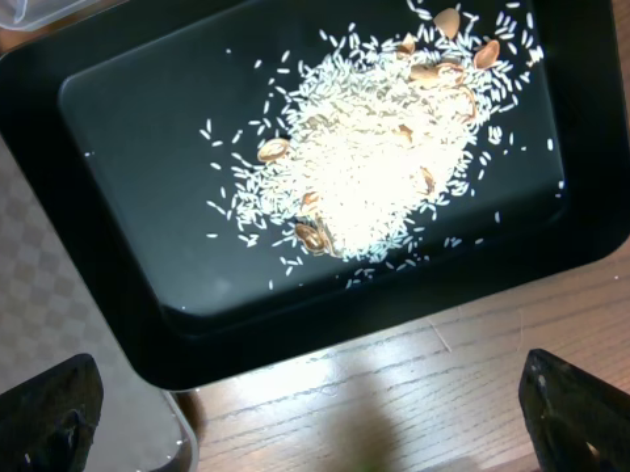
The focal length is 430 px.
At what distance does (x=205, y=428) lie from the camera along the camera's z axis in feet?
0.962

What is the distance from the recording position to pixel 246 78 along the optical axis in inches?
8.74

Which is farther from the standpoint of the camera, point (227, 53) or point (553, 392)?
point (227, 53)

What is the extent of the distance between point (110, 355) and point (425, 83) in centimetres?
25.1

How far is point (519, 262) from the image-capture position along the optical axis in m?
0.236

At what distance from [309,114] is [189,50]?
0.070 m

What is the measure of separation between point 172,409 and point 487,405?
0.214m

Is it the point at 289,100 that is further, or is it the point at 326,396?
the point at 326,396

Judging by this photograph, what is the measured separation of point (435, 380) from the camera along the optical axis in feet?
0.937

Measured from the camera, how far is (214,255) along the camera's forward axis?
252 mm

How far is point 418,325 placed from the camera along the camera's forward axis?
27.3 cm

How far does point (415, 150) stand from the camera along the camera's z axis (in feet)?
0.753

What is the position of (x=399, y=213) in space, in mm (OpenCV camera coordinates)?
(48, -13, 245)

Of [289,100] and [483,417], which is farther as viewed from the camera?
[483,417]

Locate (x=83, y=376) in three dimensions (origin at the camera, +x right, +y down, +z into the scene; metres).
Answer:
(-0.049, 0.030, 0.088)

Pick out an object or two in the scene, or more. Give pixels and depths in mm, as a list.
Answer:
- rice scraps (372, 172): 232 mm
- black tray (137, 197): 240 mm

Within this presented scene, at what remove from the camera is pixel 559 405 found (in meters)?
0.083

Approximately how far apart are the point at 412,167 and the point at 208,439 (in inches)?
9.07
